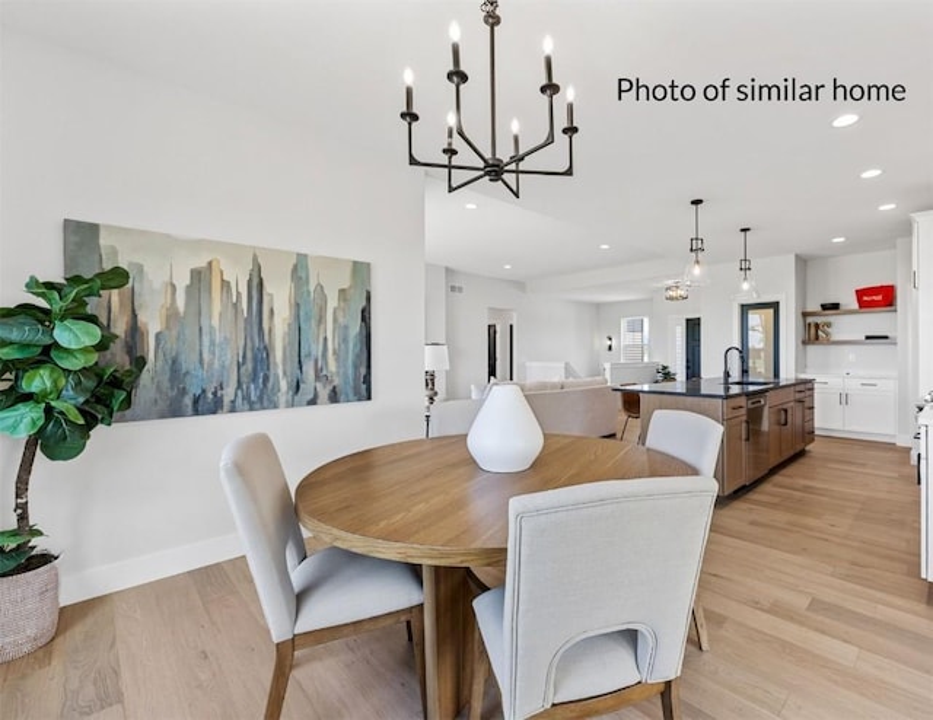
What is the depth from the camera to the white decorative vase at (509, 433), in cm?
165.9
